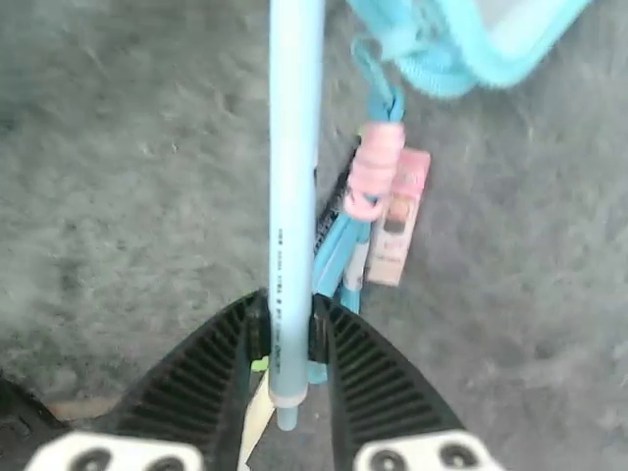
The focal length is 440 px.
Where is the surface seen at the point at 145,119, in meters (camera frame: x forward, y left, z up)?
(0.188, 0.076, 0.049)

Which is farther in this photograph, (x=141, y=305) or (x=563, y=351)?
(x=563, y=351)

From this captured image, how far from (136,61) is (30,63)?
42 millimetres

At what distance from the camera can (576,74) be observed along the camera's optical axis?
210 millimetres

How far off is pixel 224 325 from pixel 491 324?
0.531 ft

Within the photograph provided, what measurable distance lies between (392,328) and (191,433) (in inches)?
5.92

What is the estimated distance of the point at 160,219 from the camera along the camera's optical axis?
197 millimetres

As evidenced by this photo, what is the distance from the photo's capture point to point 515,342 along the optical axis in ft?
0.755

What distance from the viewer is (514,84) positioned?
0.207 metres

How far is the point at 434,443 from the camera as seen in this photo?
0.250ft

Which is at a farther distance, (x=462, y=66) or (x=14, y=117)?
(x=14, y=117)

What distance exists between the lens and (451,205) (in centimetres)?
21.3

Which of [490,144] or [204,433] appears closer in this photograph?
[204,433]

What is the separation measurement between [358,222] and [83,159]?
11.9cm

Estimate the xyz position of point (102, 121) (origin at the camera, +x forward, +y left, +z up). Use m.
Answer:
(0.186, 0.093, 0.048)

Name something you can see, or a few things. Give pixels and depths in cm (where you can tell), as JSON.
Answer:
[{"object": "pink charm", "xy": [378, 172], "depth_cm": 16.7}, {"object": "pale blue pen", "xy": [295, 177]}]

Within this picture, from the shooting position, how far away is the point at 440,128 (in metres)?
0.206

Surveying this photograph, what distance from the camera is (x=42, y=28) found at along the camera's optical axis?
177 mm
